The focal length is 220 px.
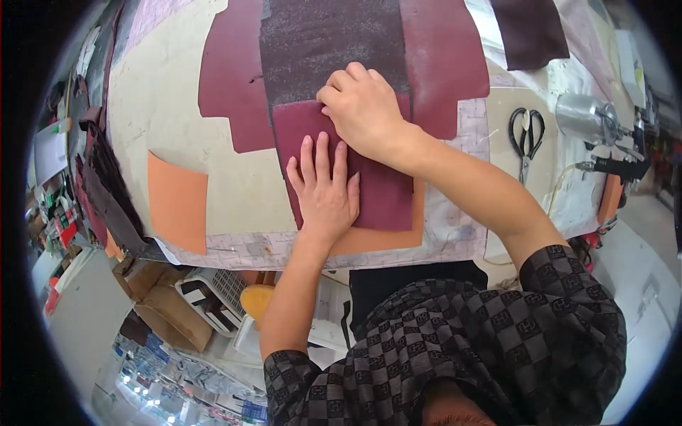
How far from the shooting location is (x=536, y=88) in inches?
11.04

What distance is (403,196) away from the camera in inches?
14.65

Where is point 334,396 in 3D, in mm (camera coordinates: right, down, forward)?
(-32, 228, 195)

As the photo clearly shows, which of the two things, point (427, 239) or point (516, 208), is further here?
point (427, 239)

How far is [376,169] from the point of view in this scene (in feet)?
1.188

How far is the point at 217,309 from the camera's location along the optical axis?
128.1cm

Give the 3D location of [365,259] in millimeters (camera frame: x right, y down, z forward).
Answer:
(9, 101, 454)

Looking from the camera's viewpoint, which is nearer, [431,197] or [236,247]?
[431,197]

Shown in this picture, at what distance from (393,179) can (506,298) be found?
0.257 m

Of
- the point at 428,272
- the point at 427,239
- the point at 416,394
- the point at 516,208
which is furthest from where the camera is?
the point at 428,272

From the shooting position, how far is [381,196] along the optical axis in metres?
0.378

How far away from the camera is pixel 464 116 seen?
0.322 metres

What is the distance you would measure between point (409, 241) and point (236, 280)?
4.781 ft

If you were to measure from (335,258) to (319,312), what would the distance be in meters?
0.873

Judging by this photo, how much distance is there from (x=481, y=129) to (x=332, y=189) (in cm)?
28.9

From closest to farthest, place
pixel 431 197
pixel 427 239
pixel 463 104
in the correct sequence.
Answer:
pixel 463 104, pixel 431 197, pixel 427 239

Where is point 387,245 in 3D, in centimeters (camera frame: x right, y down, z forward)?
(5.4, 6.9, 43.8)

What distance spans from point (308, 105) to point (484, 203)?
0.948 ft

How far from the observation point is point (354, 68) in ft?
0.785

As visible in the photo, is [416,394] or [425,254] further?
[425,254]

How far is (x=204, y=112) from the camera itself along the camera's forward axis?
0.296 metres

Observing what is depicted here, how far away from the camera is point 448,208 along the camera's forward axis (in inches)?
15.93

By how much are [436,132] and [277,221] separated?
1.095 ft
